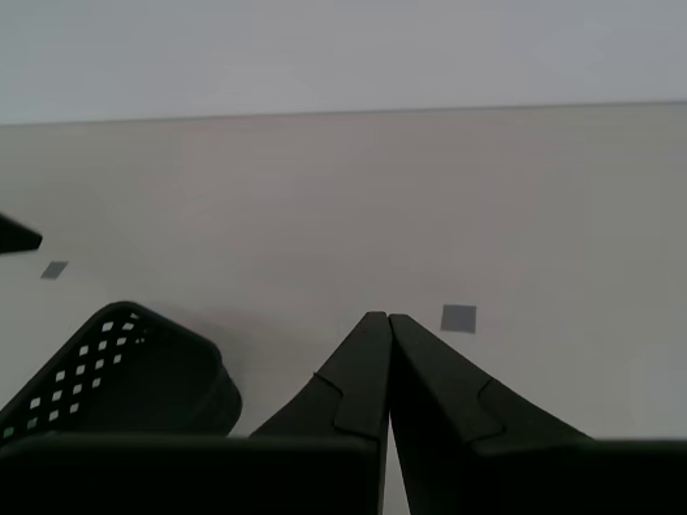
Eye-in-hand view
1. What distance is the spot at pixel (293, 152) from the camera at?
About 56.3 cm.
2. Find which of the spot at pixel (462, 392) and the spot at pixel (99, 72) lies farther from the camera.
The spot at pixel (99, 72).
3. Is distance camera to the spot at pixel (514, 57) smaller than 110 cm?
Yes.
